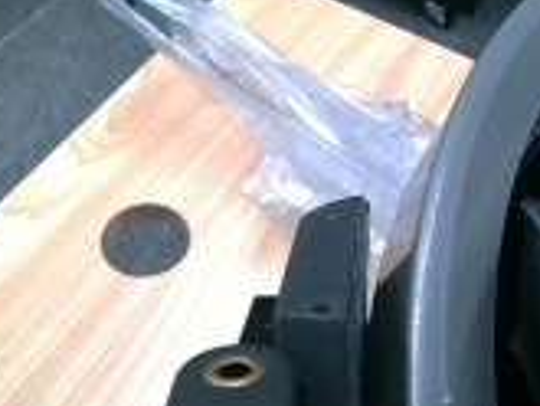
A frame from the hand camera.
<question>does the point at [420, 230] exceed 4 centimeters in distance from the camera
A. No B. Yes</question>
<answer>B</answer>
<question>When you look at this photo, can you tell me which of the two, the point at [538, 80] or the point at [322, 355], is positioned farther away from the camera that took it?
A. the point at [322, 355] B. the point at [538, 80]</question>
<answer>B</answer>
<question>Report the depth value at the point at [112, 184].
A. 21.0 centimeters B. 30.6 centimeters C. 44.5 centimeters</question>
<answer>C</answer>
